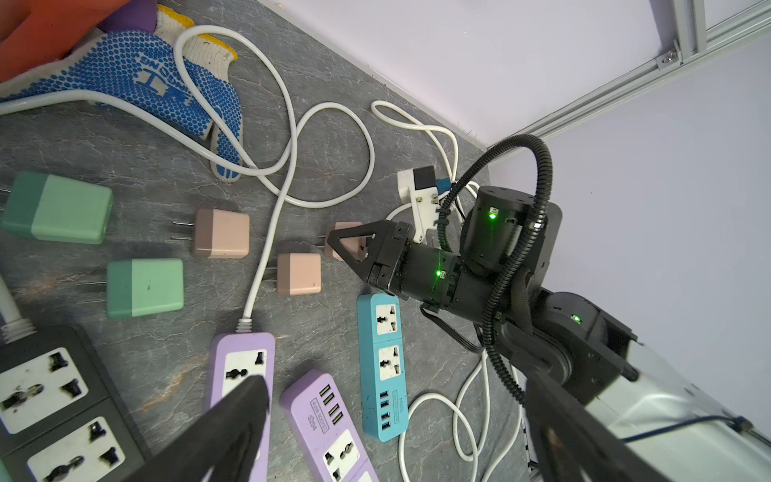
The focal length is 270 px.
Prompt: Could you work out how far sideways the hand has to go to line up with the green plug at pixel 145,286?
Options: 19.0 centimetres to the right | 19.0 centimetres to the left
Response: 19.0 centimetres to the left

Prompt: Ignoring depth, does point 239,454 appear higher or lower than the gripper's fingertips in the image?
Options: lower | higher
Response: lower

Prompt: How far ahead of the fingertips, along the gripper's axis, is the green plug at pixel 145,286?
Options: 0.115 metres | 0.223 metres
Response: 0.115 metres

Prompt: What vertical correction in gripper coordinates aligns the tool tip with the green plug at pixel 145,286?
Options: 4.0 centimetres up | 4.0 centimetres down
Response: 4.0 centimetres down

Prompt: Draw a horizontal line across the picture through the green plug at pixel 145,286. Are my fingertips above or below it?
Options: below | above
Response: below

